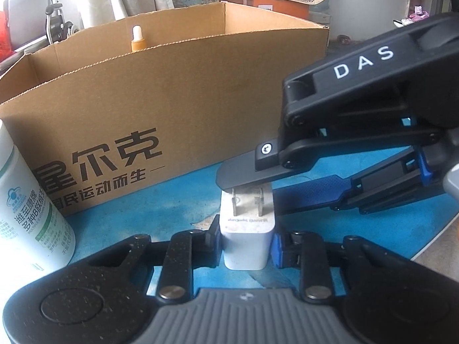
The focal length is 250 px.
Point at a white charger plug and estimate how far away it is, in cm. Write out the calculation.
Pixel: (247, 210)
Edges: (220, 230), (274, 225)
Size in the image = √((274 − 220)² + (230 − 225)²) = 54 px
Actual size ≈ 2.5 cm
Depth = focal length × actual size ÷ size in the image = 250 × 2.5 ÷ 54 = 11.6 cm
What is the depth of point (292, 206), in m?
0.151
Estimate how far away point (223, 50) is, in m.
0.153
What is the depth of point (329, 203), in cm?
14.5
